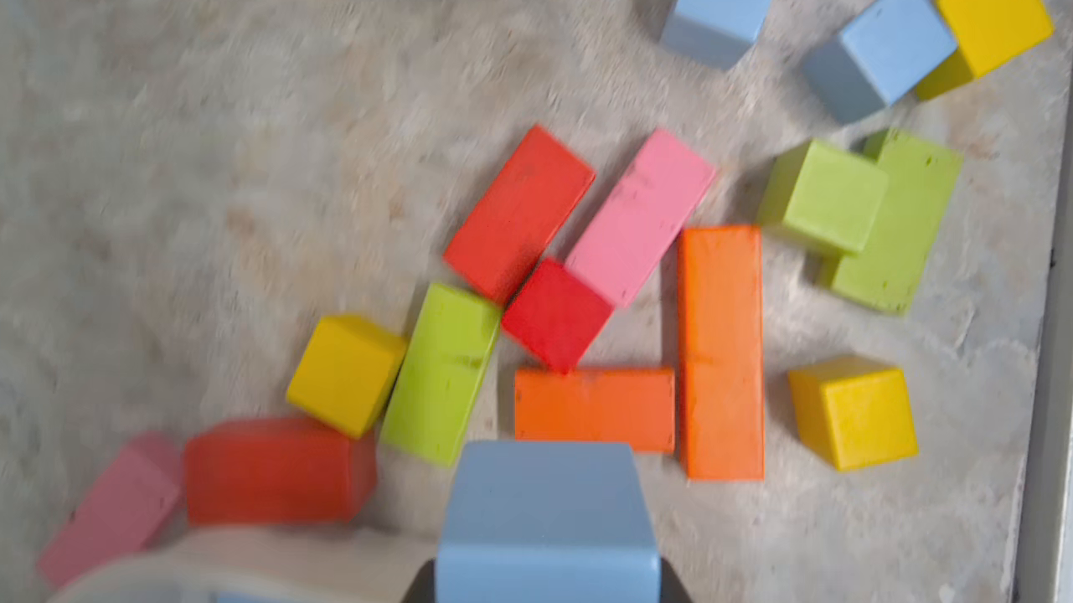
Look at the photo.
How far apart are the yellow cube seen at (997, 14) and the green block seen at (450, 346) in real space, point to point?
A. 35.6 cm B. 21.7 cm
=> B
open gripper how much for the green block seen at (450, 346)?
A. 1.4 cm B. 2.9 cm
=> B
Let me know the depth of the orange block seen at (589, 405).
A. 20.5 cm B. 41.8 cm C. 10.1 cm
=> A
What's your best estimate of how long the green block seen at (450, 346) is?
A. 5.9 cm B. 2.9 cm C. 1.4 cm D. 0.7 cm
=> A
